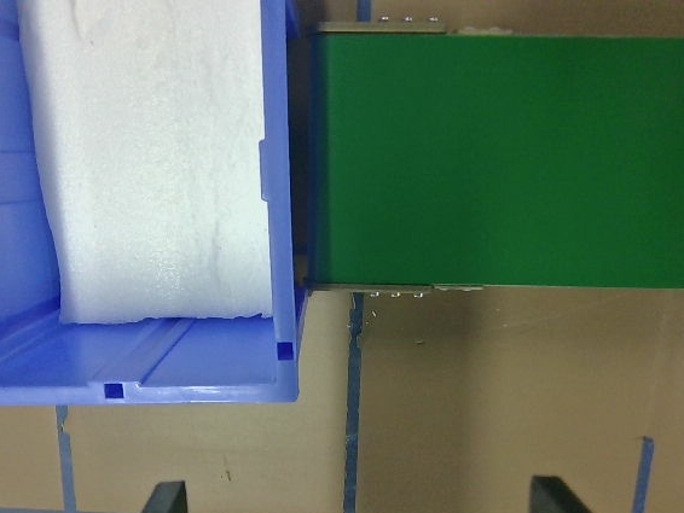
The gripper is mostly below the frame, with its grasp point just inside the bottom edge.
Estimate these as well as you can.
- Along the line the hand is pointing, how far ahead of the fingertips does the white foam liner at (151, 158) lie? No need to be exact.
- approximately 24 cm
